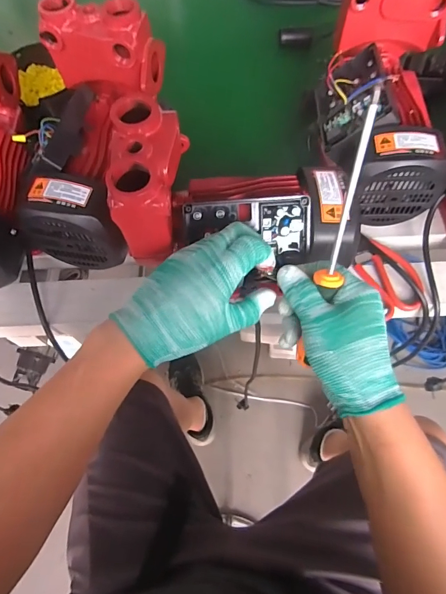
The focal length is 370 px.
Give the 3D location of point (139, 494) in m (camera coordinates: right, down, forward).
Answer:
(-0.123, 0.289, 0.539)

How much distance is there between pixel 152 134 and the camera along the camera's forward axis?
318 millimetres

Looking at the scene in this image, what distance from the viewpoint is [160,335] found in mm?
308

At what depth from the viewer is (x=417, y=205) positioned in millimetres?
453

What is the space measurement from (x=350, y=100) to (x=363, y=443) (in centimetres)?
39.5

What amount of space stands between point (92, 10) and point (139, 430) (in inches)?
21.89

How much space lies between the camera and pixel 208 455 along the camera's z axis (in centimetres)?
106.7

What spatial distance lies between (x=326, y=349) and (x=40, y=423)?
0.234 meters

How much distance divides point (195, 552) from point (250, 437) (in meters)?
0.635

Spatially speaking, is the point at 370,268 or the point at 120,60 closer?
the point at 120,60

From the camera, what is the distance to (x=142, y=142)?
0.314 meters

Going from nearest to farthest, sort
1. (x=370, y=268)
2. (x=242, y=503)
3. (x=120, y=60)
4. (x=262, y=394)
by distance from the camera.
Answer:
(x=120, y=60)
(x=370, y=268)
(x=242, y=503)
(x=262, y=394)

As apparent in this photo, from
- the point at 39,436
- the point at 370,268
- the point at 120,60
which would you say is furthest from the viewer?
the point at 370,268

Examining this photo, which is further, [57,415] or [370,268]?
[370,268]

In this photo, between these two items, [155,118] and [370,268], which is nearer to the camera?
[155,118]

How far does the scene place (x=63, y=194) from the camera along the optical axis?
0.388 meters

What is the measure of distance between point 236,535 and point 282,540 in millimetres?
62

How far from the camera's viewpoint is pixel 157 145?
12.47 inches

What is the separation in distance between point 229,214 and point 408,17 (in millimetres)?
333

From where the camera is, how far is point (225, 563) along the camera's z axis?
46.2 centimetres

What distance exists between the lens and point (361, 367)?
0.295 meters

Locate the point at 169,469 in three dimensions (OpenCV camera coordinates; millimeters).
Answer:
(-85, 273, 580)

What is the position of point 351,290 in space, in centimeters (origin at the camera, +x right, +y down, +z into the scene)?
(11.1, -0.6, 31.9)
